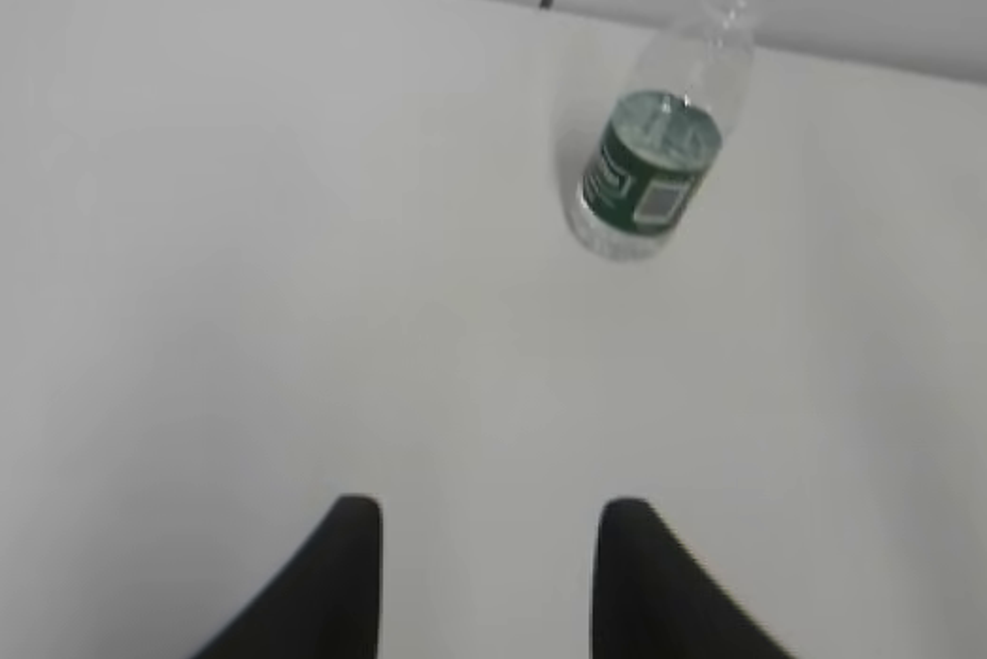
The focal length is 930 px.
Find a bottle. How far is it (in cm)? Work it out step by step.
Pixel: (667, 129)
Endpoints: (620, 102), (720, 150)
Size in pixels = √((720 − 620)² + (150 − 102)²) = 111 px
Actual size ≈ 5.4 cm
Depth = focal length × actual size ÷ size in pixels = 930 × 5.4 ÷ 111 = 45.2 cm
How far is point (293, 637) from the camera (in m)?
0.084
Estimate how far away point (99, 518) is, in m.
0.363
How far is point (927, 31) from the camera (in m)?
0.699
